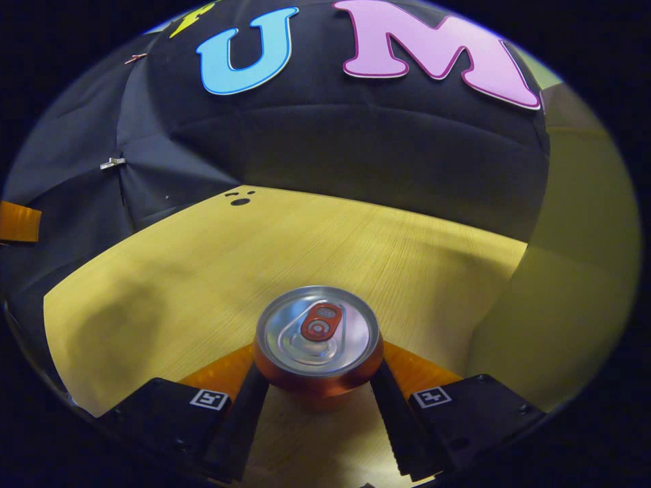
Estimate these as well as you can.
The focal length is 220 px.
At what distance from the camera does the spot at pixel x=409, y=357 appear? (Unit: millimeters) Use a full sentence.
The distance between the lens and the spot at pixel x=409, y=357 is 106 millimeters.
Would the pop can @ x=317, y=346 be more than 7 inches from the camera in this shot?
No.
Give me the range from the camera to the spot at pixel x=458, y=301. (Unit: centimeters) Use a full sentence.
From the viewpoint of this photo, the spot at pixel x=458, y=301 is 23.3 centimeters away.
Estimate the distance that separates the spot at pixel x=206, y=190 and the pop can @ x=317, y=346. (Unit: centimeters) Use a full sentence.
The distance of the spot at pixel x=206, y=190 from the pop can @ x=317, y=346 is about 73.0 centimeters.
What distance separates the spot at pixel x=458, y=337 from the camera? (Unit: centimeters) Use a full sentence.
The camera sees the spot at pixel x=458, y=337 at a depth of 18.5 centimeters.
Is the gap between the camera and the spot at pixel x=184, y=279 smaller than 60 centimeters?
Yes.
